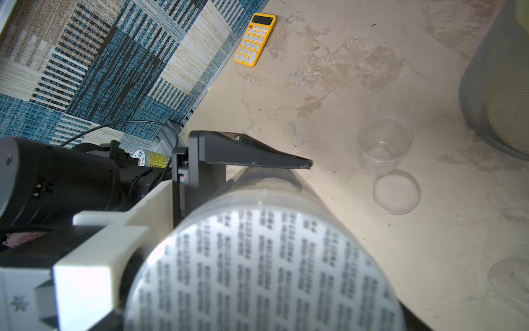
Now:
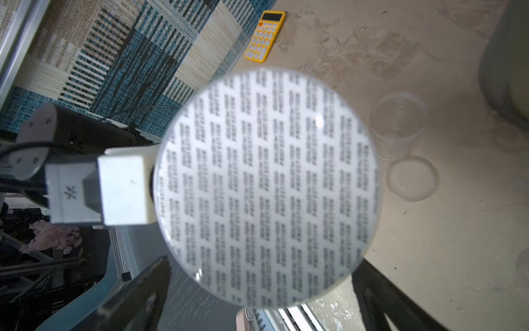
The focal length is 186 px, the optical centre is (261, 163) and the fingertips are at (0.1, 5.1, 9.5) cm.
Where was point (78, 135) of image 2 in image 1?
[47, 177]
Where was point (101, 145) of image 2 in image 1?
[77, 180]
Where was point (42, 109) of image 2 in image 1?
[3, 145]
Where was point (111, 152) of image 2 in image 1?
[81, 221]
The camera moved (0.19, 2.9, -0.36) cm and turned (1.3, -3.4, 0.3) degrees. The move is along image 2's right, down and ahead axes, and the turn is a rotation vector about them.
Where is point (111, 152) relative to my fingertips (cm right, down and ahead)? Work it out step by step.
Match in image 1: (81, 221)
Lens distortion: small
With the camera's turn undone = (81, 221) rotated by (-1.3, 3.4, -0.3) degrees = (100, 223)
Shift in y = 223 - 152 = 71 px
Pixels from centre = 223 - 163 = 60 px
Depth = (focal length × move down - pixels from centre × move ahead) / shift = (186 × 2.9 - 60 × (-0.36)) / 71 = (539.4 - (-21.6)) / 71 = 561 / 71 = 7.9 cm
Right of the camera = (x - centre x) × depth / focal length = (111 - 261) × 7.9 / 186 = -6.4 cm
Down from the camera = (y - centre y) × depth / focal length = (152 - 163) × 7.9 / 186 = -0.5 cm
From the fingertips = (right, down, depth) - fingertips = (-6.4, -0.5, 7.9) - (0.1, 5.1, 9.5) = (-6.5, -5.6, -1.6) cm
Between the fingers? no
